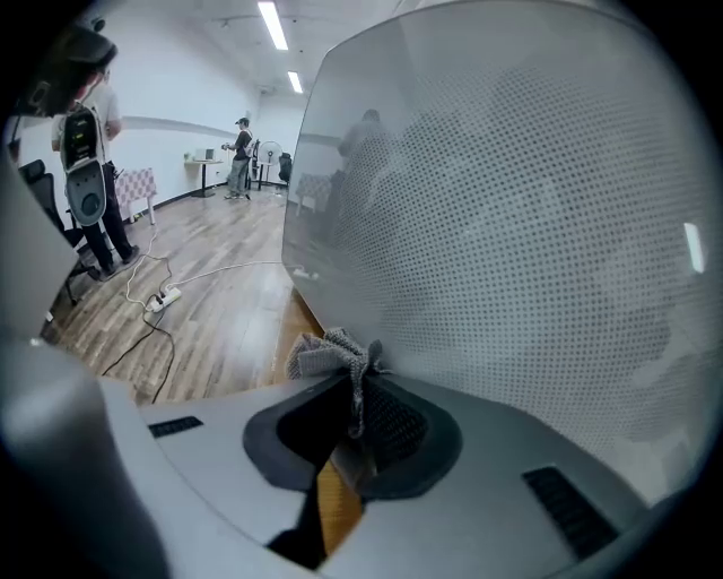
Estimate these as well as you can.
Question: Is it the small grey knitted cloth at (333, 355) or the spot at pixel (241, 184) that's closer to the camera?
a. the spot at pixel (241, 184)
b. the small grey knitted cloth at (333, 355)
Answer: b. the small grey knitted cloth at (333, 355)

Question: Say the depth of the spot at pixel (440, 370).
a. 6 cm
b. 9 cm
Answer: b. 9 cm

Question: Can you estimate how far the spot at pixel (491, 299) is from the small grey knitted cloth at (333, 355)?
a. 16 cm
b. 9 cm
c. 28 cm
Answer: b. 9 cm

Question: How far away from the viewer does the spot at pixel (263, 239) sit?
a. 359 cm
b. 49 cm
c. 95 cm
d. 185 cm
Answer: d. 185 cm

